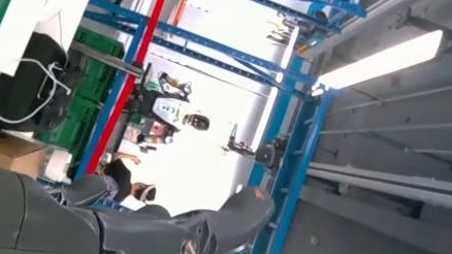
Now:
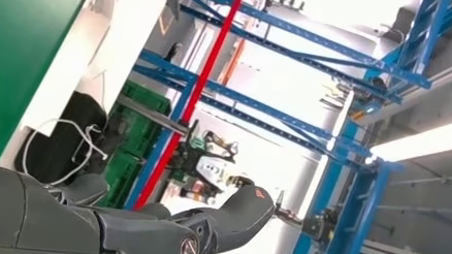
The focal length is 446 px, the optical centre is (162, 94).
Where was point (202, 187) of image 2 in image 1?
[160, 128]
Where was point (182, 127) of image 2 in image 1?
[136, 68]
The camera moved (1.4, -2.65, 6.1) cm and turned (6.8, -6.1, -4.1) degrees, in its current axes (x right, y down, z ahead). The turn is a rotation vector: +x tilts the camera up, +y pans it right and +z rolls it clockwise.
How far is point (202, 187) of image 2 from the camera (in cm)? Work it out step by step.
In image 1: (160, 128)
Lens distortion: small
With the camera's turn undone = (160, 128) rotated by (-6.8, 6.1, 4.1) degrees = (204, 184)
Shift in y = 184 - 187 = -3 px, too small to triangulate
Depth by eye ≈ 431.4 cm
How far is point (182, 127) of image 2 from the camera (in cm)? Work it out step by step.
In image 1: (136, 68)
Lens distortion: small
With the camera's turn undone = (136, 68) rotated by (-6.8, 6.1, 4.1) degrees = (184, 121)
Shift in y = 121 - 127 = -6 px, too small to triangulate
Depth by eye ≈ 236.9 cm
